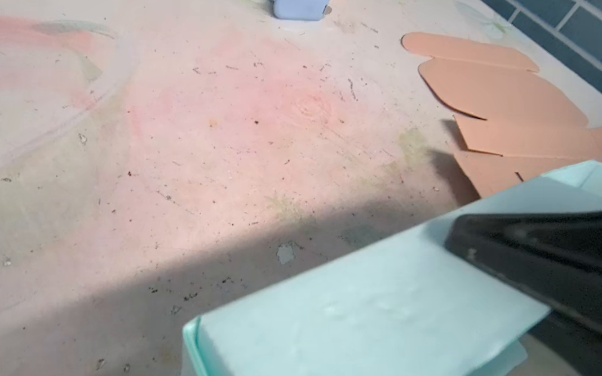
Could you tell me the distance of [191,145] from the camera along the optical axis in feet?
0.82

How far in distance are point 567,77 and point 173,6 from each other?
0.50 metres

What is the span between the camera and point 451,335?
82 mm

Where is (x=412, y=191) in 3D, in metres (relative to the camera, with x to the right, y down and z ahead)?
(0.081, 0.005, 0.298)

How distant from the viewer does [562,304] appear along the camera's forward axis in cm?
9.0

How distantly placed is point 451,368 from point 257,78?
279mm

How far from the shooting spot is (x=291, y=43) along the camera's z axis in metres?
0.38

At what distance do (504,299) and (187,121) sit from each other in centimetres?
22.1

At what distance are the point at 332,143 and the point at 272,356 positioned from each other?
9.39 inches

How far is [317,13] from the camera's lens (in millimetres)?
410

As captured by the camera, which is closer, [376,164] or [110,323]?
[110,323]

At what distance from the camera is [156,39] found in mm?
308

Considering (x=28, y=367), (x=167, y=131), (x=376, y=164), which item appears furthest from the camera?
(x=376, y=164)

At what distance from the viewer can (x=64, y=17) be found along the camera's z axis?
0.941ft

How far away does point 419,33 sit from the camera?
1.577 ft

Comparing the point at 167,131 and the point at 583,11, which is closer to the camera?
the point at 167,131

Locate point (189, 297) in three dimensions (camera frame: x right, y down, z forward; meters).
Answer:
(-0.057, 0.052, 0.181)
